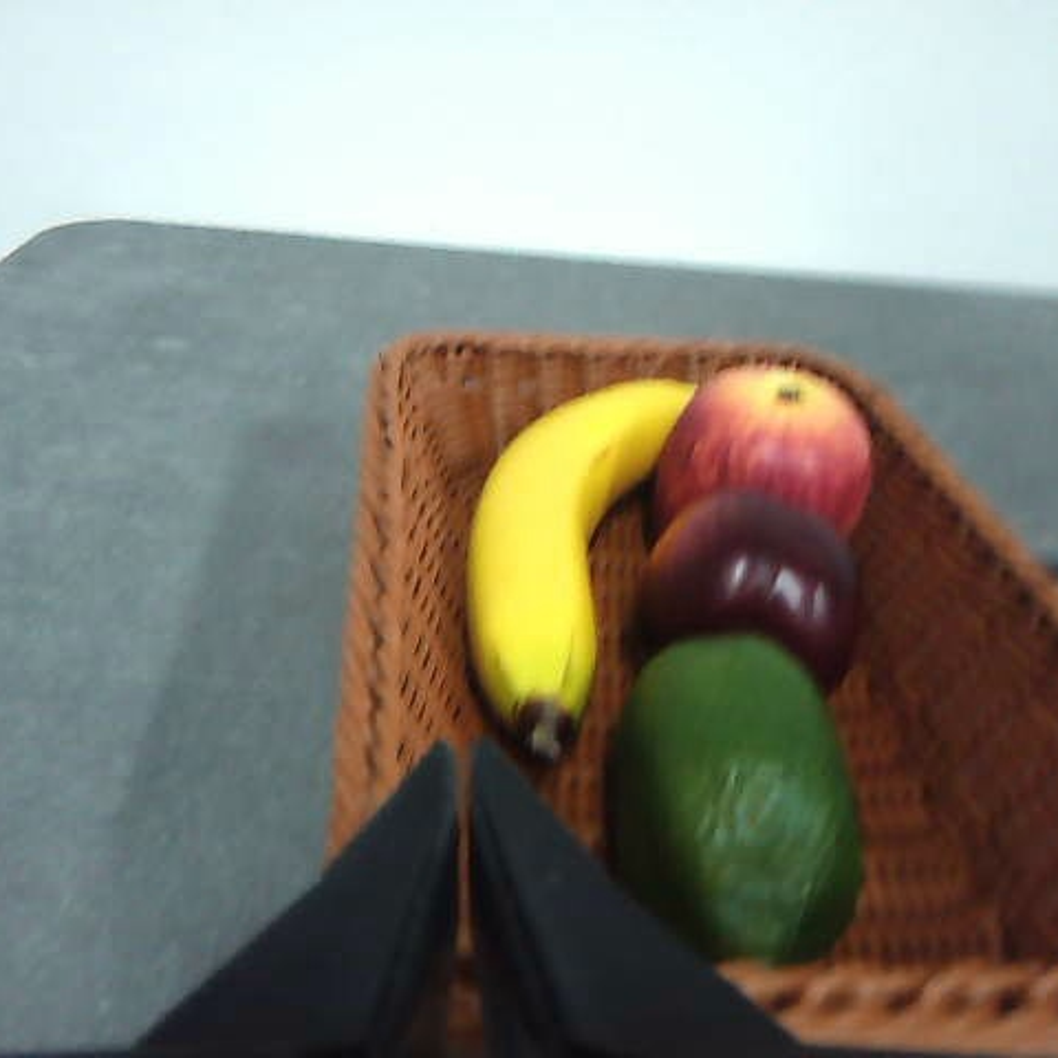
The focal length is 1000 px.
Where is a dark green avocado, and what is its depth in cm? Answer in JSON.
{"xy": [735, 799], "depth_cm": 21.0}
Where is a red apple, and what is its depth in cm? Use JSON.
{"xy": [765, 439], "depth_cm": 31.8}
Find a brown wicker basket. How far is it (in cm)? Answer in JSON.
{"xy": [999, 684], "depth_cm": 27.0}
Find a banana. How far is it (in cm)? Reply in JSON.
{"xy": [541, 543], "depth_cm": 29.6}
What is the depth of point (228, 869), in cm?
24.9
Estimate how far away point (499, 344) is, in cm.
39.5
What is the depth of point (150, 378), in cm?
48.7
